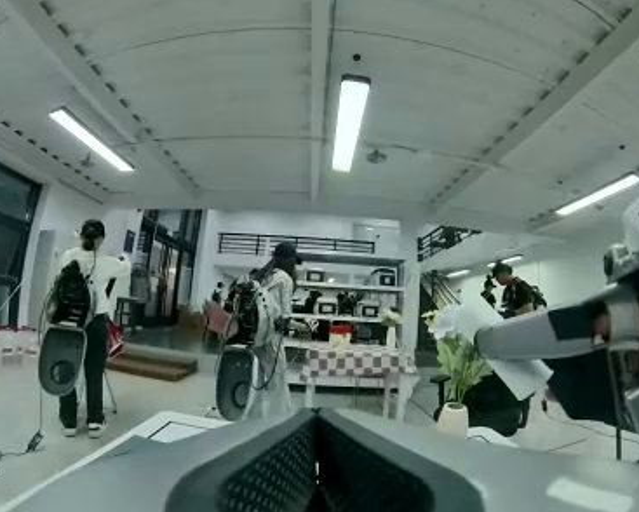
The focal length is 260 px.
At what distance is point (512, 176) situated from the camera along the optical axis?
9.816 feet

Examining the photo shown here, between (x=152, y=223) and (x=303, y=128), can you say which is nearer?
(x=303, y=128)

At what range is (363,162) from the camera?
10.508 feet

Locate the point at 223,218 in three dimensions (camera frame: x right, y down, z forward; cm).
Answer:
(-177.7, -71.7, 475.8)

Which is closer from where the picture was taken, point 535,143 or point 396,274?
point 535,143

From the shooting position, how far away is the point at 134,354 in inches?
128.65

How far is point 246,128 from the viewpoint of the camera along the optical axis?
266.3 centimetres

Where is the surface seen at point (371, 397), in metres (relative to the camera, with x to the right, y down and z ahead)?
(0.649, 1.741, 2.918)

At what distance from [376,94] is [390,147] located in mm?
590

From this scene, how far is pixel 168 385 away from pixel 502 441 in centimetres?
343.7

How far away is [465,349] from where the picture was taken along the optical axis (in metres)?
0.369

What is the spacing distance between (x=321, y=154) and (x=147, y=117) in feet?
6.446

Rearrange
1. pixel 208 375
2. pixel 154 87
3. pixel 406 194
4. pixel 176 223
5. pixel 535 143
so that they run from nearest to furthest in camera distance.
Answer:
pixel 154 87, pixel 535 143, pixel 208 375, pixel 406 194, pixel 176 223

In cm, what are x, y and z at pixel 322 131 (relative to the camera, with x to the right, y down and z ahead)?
(3.2, -118.5, 240.9)

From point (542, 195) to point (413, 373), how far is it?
352.7 centimetres

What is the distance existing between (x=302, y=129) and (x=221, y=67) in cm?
103.1

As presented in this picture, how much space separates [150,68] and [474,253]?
5903 millimetres

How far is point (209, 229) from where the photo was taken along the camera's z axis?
4.659m

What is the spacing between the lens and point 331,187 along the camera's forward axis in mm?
3914

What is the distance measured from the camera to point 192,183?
3868 mm

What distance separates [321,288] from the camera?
3471 millimetres

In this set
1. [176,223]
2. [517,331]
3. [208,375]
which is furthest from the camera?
[176,223]
